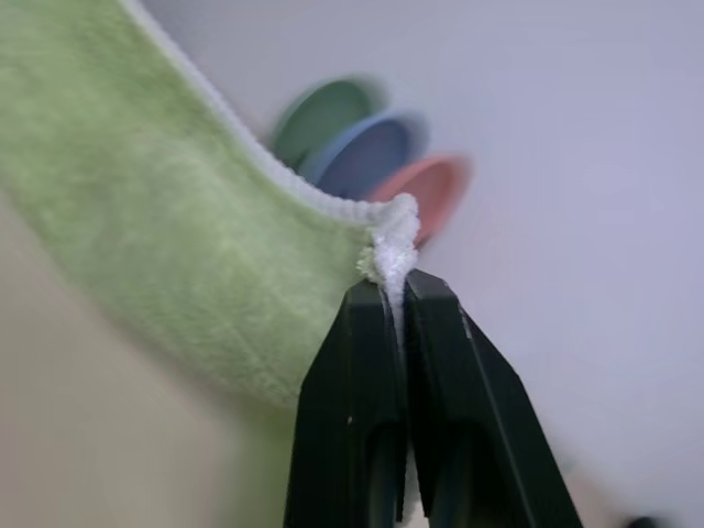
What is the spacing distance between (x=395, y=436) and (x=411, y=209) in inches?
2.22

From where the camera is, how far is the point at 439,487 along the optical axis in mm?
63

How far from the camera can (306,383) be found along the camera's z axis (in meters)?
0.067

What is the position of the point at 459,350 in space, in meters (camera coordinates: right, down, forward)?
(0.017, 0.013, 0.067)

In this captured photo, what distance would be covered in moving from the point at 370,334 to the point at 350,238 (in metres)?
0.039

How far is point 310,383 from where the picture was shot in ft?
0.217

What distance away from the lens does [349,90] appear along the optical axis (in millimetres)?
518

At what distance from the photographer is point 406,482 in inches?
2.82

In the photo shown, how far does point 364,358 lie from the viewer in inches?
2.61

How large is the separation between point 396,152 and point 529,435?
1.602 feet

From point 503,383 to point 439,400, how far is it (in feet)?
0.038

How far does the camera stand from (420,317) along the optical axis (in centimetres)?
7.2

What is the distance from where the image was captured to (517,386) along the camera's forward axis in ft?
0.216

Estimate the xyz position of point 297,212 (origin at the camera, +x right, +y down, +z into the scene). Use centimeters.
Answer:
(-1.3, -1.3, 11.4)

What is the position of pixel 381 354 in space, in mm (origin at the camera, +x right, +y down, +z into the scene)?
(5, 14, 67)

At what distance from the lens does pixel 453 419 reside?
0.191ft
